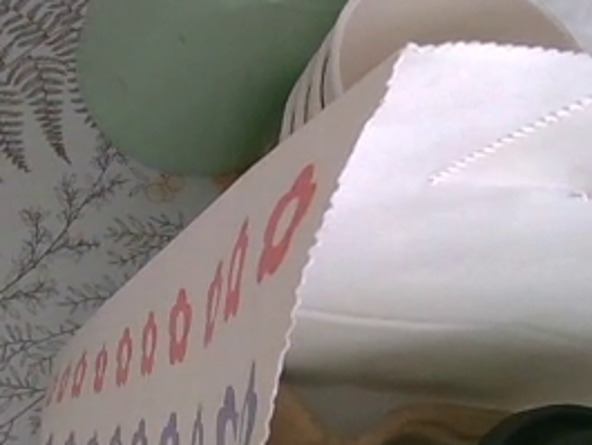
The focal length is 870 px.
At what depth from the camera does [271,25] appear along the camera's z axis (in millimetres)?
283

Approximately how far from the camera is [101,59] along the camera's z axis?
0.352 metres

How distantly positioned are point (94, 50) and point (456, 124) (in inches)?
9.83

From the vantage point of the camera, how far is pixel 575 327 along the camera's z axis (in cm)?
26.4

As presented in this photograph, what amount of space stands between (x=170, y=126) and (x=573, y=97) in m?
0.241

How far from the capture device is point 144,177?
385 millimetres

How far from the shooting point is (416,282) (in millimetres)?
226

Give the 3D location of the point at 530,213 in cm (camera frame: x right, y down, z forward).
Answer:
(4.8, -0.2, 18.5)

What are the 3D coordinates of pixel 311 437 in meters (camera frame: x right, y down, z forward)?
(0.005, 0.081, 0.330)

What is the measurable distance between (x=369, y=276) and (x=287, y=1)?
0.101 meters

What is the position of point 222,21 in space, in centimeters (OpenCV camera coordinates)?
(-2.5, -6.6, 28.5)

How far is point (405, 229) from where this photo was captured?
0.185 m

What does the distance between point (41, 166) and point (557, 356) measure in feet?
0.726

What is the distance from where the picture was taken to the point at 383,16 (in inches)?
10.79

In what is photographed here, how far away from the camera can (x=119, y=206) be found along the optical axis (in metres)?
0.376

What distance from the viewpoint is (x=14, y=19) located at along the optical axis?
39.1 centimetres
